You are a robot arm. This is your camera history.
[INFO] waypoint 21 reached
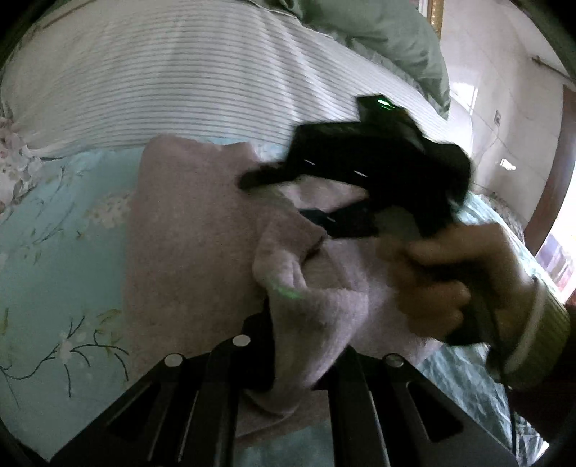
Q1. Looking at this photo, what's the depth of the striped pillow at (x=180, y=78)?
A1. ~0.255 metres

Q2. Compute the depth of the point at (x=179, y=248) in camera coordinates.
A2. ~0.138 metres

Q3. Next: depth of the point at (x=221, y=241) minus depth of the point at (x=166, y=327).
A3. ~0.046 metres

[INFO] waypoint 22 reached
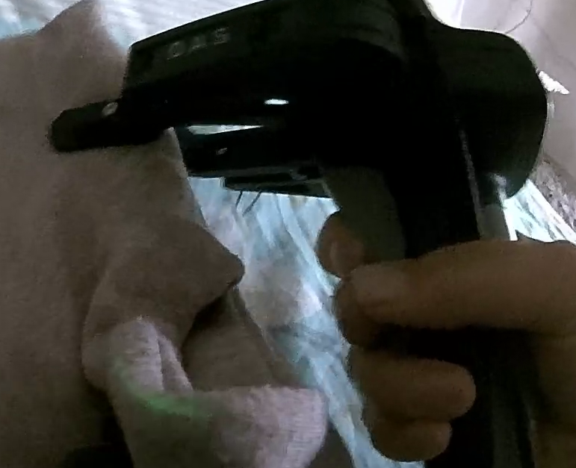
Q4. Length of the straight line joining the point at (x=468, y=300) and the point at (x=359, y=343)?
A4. ~0.039 metres

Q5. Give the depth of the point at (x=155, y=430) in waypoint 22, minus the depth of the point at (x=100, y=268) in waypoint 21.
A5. -0.078 metres

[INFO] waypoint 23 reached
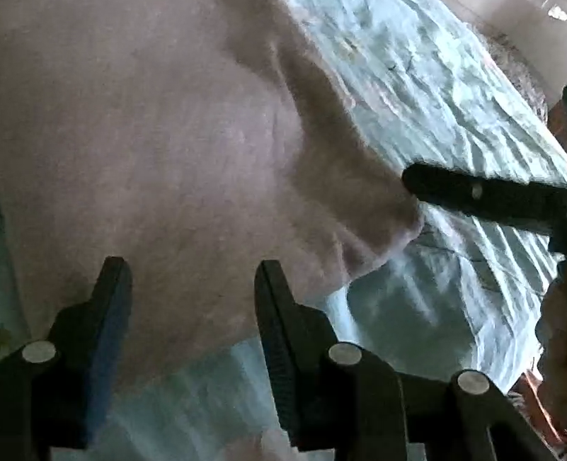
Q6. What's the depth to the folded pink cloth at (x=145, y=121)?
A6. ~0.169 metres

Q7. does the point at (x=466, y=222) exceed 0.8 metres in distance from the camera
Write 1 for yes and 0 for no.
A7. 0

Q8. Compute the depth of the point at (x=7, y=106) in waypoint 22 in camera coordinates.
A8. ~0.185 metres

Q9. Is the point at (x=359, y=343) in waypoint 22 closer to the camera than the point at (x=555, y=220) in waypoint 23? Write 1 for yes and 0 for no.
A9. 1

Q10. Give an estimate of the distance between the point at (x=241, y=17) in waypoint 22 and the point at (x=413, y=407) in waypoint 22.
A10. ~0.122 metres

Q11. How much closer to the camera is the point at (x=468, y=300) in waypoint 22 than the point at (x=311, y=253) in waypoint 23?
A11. 0.089 metres

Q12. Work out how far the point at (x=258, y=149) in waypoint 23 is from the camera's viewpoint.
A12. ~0.211 metres

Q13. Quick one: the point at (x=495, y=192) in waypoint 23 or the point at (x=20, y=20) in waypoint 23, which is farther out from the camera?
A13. the point at (x=495, y=192) in waypoint 23

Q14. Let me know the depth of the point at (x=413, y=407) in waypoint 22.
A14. ~0.124 metres

